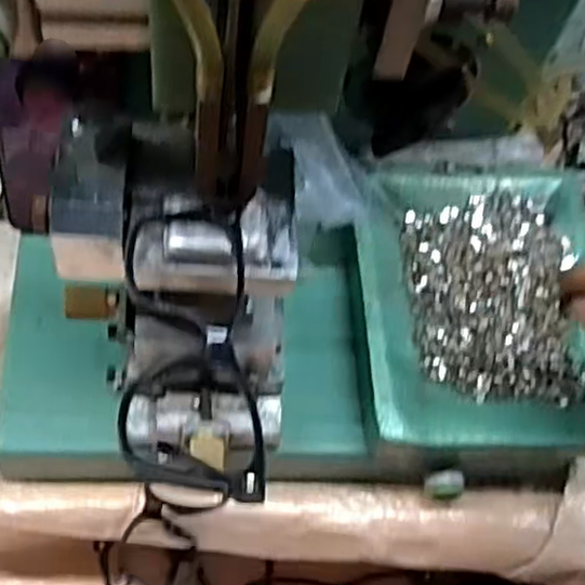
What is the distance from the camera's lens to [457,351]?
46.5 cm

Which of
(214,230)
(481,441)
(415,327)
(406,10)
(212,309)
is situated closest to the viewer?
(406,10)

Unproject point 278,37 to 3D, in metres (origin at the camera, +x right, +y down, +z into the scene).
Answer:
(-0.005, -0.082, 0.252)

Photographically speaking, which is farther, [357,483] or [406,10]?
[357,483]

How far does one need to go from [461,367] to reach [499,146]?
0.17 meters

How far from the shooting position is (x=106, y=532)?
1.494 ft

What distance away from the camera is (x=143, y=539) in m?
0.44

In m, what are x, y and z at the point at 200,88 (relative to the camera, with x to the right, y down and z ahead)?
(-0.033, -0.071, 0.267)

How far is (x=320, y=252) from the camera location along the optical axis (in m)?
0.51

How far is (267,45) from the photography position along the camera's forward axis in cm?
25.5

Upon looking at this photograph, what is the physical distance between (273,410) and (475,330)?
0.457 feet

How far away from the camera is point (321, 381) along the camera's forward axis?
0.48 m

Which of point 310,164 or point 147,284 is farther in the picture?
point 310,164

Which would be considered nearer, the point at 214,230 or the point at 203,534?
the point at 214,230

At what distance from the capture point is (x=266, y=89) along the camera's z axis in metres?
0.27

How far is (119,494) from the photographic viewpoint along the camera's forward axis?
0.45 metres

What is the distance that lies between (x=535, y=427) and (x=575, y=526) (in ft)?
0.31

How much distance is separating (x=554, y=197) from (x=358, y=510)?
25.7 cm

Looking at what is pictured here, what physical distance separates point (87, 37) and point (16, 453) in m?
0.26

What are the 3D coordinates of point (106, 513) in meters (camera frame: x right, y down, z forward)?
(-0.117, 0.139, 0.452)

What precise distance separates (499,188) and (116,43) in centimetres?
33.0

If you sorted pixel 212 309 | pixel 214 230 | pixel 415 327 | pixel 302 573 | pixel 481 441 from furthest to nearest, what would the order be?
1. pixel 302 573
2. pixel 415 327
3. pixel 481 441
4. pixel 212 309
5. pixel 214 230

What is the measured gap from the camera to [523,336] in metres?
0.47
